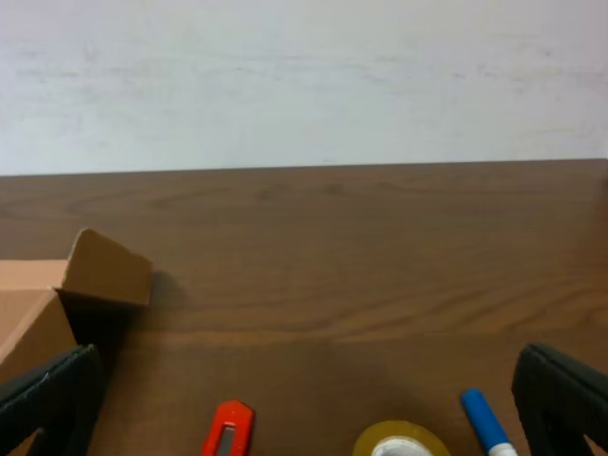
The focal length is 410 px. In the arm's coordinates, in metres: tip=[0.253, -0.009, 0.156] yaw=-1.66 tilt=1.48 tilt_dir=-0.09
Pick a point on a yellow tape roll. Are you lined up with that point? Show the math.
Yellow tape roll: pixel (392, 437)
Where the gripper would land if lowered straight down: below the image
Offset right in the image ≈ 0.051 m
Offset up in the image ≈ 0.082 m
Image right, in the arm's axes = (cos(yaw), sin(yaw)) = (cos(-1.66), sin(-1.66)) = (-0.089, -0.996)
Image up, in the arm's axes = (-sin(yaw), cos(yaw)) = (0.996, -0.089)
Move = offset right * image right + offset up * image up = 0.051 * (-0.089, -0.996) + 0.082 * (0.996, -0.089) = (0.077, -0.058) m
New position = tip + move = (0.253, -0.009) + (0.077, -0.058) = (0.330, -0.067) m
Distance to move = sqrt(0.077^2 + (-0.058)^2) = 0.096 m
Lined up (within 0.02 m)? 0.096 >= 0.02, so no
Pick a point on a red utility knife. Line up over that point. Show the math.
Red utility knife: pixel (228, 412)
Where the gripper would land if lowered straight down: below the image
Offset right in the image ≈ -0.049 m
Offset up in the image ≈ 0.105 m
Image right, in the arm's axes = (cos(yaw), sin(yaw)) = (cos(-1.66), sin(-1.66)) = (-0.089, -0.996)
Image up, in the arm's axes = (-sin(yaw), cos(yaw)) = (0.996, -0.089)
Move = offset right * image right + offset up * image up = -0.049 * (-0.089, -0.996) + 0.105 * (0.996, -0.089) = (0.109, 0.039) m
New position = tip + move = (0.253, -0.009) + (0.109, 0.039) = (0.362, 0.030) m
Distance to move = sqrt(0.109^2 + 0.039^2) = 0.116 m
Lined up before moving (within 0.02 m)? 0.116 >= 0.02, so no
